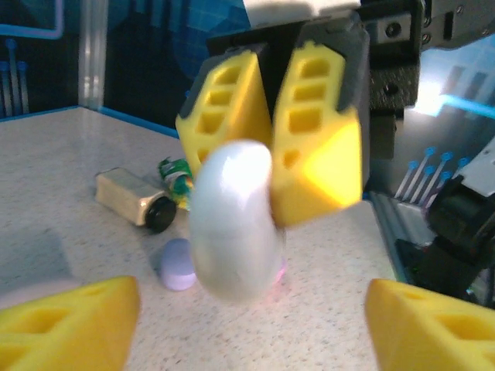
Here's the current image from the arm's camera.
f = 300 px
Is a finger opening of 2 in too small for the white charging case @ (232,232)? nope
The white charging case @ (232,232) stays where it is. Does the worktop @ (70,170) need to move up or down in the image to get there? down
Picture the camera frozen in place: which way must the worktop @ (70,170) move to reach the horizontal centre of the image? right
